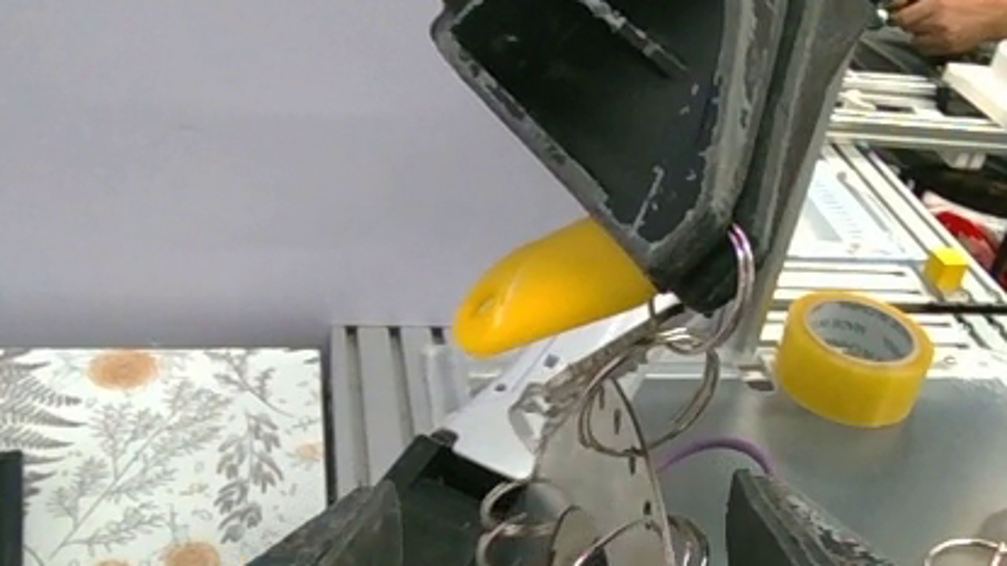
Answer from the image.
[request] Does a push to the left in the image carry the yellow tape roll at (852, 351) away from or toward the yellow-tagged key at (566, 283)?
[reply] toward
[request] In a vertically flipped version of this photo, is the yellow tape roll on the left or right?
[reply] right
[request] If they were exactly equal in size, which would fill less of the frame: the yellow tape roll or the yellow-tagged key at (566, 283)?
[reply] the yellow tape roll
